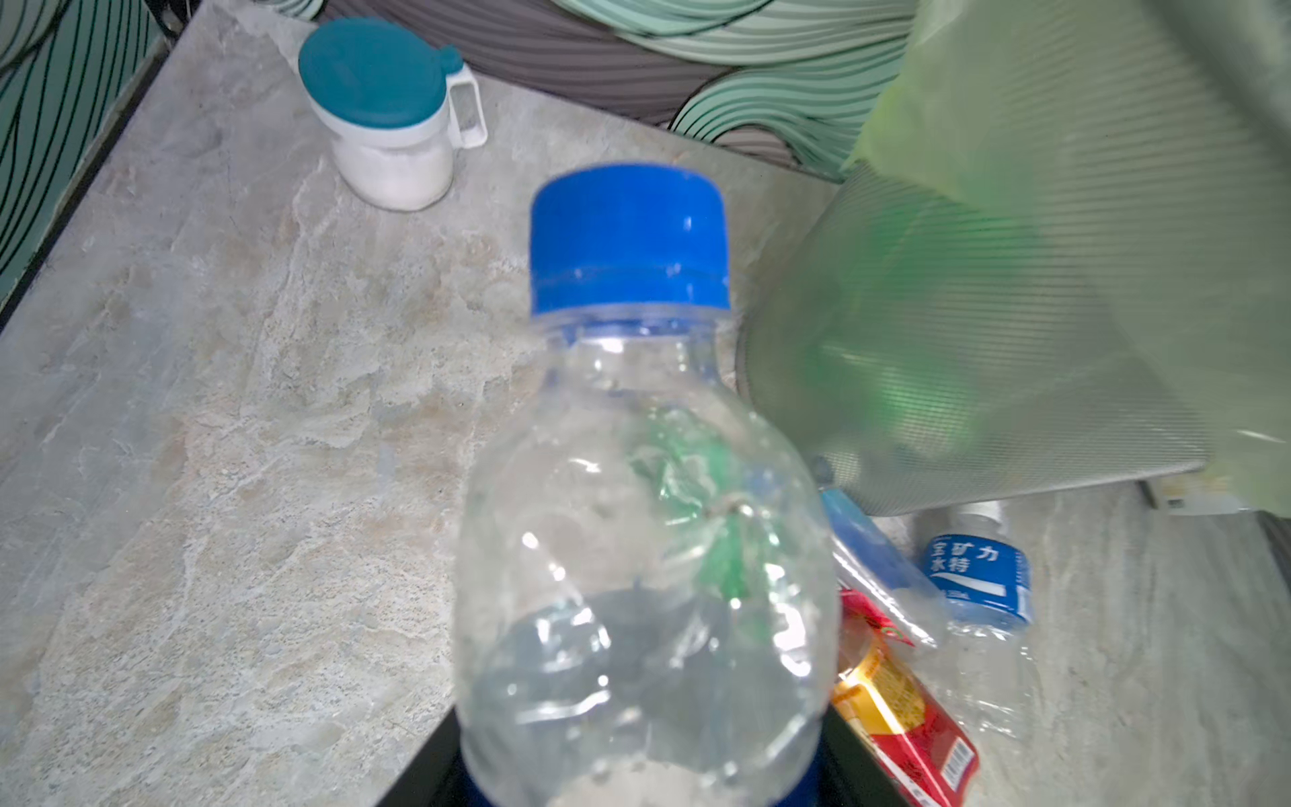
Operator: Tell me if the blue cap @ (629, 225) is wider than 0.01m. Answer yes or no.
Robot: Yes.
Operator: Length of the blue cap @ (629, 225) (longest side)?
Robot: 0.032m.
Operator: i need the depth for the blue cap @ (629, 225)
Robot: 0.067m.
